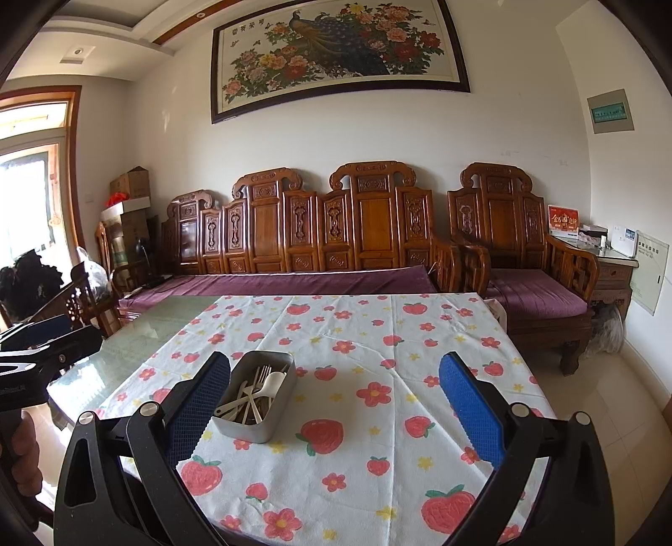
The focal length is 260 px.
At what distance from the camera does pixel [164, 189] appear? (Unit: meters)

about 1.779 m

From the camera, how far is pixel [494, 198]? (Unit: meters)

about 1.300 m

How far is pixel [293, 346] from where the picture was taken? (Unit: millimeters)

about 660 mm

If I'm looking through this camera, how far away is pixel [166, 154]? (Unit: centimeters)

about 166.3 cm

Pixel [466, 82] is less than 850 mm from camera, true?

nope

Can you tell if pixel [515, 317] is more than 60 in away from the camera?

nope

